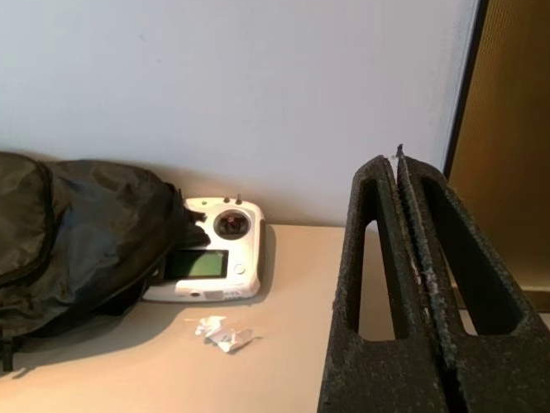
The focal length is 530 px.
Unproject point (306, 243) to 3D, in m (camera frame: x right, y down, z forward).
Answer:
(0.052, 0.060, 0.857)

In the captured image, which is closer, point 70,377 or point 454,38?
point 454,38

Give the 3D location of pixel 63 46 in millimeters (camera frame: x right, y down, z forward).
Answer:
(-267, -203, 701)

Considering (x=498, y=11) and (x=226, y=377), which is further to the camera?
(x=226, y=377)

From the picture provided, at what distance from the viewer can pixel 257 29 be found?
0.645 meters

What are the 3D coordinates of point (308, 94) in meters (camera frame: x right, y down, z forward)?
(0.047, -0.149, 0.709)

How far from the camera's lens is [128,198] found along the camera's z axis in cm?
77.9

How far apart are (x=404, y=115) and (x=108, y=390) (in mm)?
534

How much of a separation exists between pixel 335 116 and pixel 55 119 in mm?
405

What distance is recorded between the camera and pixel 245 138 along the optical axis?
78.1cm

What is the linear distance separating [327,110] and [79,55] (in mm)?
330

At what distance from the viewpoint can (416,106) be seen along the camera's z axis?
2.298ft

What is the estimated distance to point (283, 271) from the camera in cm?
82.7

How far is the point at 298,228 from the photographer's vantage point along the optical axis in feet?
2.882

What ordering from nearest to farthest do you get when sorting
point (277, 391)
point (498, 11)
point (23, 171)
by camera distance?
point (498, 11) → point (277, 391) → point (23, 171)

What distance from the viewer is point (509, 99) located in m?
0.694

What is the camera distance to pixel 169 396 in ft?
2.330

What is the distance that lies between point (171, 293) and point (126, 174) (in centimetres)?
18.9

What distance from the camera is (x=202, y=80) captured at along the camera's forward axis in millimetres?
713

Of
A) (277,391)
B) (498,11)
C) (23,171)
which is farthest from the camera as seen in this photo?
(23,171)

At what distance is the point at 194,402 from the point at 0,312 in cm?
27.6

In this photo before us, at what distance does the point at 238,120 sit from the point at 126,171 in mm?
193
